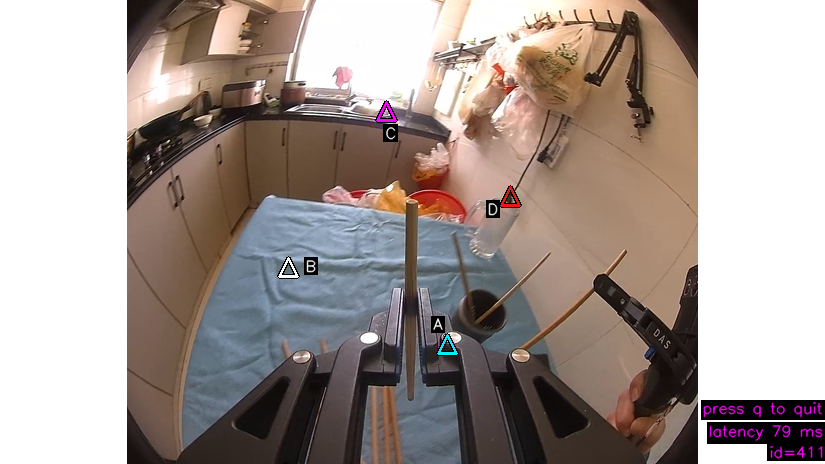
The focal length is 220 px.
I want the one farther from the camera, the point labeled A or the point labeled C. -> point labeled C
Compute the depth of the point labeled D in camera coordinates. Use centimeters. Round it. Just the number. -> 73
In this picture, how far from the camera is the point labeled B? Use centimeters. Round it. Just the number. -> 38
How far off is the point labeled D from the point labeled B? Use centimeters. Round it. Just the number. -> 72
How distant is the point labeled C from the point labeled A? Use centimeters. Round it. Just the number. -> 162
